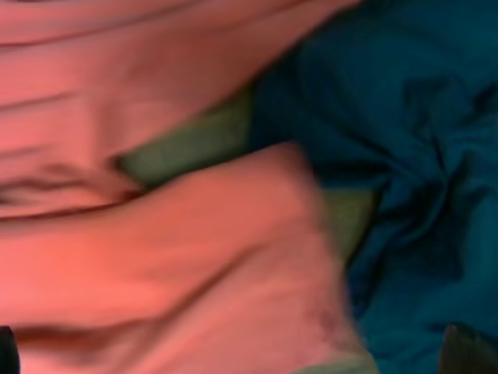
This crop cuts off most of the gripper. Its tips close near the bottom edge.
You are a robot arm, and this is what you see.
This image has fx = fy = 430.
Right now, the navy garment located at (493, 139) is 10.0 in from the gripper tips.
